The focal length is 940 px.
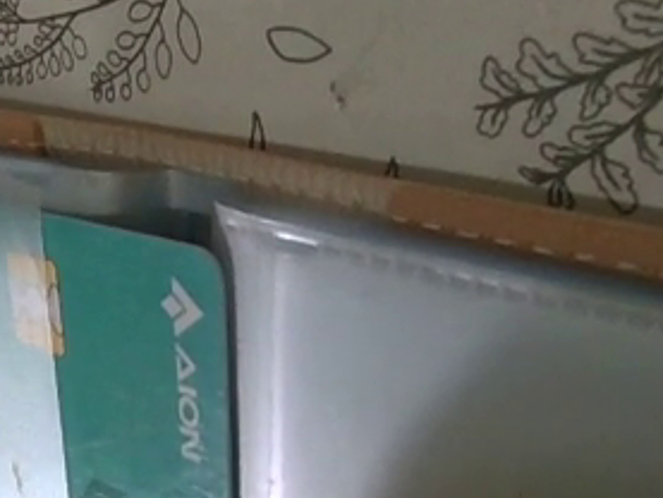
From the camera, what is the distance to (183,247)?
9.2cm

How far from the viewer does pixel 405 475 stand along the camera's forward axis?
8.7 centimetres

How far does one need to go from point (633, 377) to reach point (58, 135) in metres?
0.065

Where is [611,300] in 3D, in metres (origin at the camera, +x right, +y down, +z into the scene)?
(0.021, 0.004, 0.074)

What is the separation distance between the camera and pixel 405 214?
0.271 ft

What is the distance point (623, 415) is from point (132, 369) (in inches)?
2.04

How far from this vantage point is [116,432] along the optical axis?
107 millimetres

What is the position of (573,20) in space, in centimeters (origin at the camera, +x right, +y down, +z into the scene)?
(1.7, -1.6, 7.3)

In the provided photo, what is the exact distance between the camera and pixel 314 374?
9.0cm

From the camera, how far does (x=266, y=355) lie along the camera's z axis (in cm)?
9.3

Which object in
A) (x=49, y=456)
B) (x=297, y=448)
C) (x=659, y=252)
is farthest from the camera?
(x=49, y=456)

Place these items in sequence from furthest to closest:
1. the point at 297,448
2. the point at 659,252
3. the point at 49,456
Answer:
the point at 49,456 → the point at 297,448 → the point at 659,252

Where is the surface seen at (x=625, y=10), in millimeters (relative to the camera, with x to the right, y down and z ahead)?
(20, -17, 71)

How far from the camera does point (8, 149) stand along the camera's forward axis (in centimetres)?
10.7

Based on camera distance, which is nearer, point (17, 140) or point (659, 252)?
point (659, 252)

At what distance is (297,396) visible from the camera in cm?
9.2

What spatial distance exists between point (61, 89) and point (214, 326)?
33mm

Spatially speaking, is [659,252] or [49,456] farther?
[49,456]

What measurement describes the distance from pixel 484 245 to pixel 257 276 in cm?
2.3

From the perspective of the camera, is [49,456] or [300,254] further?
[49,456]

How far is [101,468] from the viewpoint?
110mm

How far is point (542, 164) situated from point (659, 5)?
14 millimetres

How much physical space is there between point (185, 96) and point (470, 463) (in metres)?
0.044
